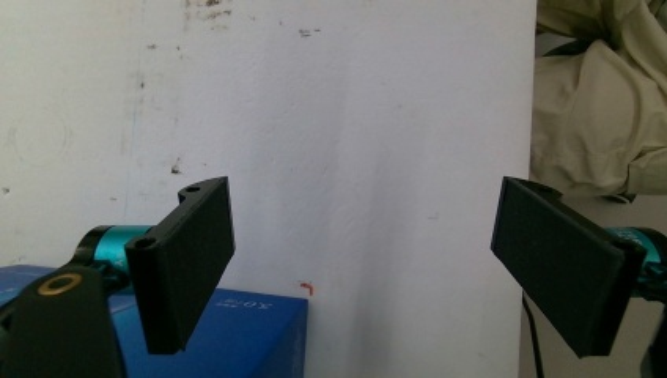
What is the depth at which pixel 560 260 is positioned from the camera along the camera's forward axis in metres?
0.08

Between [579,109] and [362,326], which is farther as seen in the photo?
[579,109]

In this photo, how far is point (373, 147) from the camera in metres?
0.24

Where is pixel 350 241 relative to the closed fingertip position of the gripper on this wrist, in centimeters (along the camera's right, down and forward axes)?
(0.2, 3.0, 13.1)

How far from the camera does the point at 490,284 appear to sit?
0.755 feet

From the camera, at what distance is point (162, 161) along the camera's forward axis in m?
0.27

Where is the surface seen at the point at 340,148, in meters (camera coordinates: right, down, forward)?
(0.005, -0.029, 0.249)

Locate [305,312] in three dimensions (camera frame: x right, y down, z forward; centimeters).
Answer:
(-1.9, 8.6, 23.8)

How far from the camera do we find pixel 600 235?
0.07 meters

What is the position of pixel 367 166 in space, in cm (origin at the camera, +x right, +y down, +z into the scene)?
(2.4, -1.6, 24.5)

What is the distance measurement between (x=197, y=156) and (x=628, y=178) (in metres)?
0.41

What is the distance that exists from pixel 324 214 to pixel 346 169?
37 millimetres

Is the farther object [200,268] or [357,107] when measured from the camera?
[357,107]

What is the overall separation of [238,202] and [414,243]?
0.13 meters

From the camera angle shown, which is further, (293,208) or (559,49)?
(559,49)

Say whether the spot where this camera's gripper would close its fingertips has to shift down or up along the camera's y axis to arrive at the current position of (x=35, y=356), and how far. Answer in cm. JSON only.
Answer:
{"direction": "down", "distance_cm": 1.6}

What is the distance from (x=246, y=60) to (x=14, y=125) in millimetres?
210

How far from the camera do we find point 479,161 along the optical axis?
0.771 ft

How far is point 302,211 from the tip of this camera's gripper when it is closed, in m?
0.14

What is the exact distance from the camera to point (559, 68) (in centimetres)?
35.5

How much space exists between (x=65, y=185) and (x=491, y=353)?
13.78 inches

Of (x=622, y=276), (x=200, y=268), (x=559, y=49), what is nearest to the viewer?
(x=622, y=276)

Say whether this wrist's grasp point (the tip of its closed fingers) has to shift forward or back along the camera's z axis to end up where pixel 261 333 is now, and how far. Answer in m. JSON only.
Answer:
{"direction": "forward", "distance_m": 0.070}

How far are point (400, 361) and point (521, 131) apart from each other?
179 millimetres

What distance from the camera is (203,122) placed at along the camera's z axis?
0.867 ft

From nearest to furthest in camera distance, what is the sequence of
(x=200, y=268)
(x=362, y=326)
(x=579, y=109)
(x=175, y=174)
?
(x=200, y=268) → (x=362, y=326) → (x=175, y=174) → (x=579, y=109)

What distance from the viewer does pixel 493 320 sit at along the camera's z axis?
0.751 ft
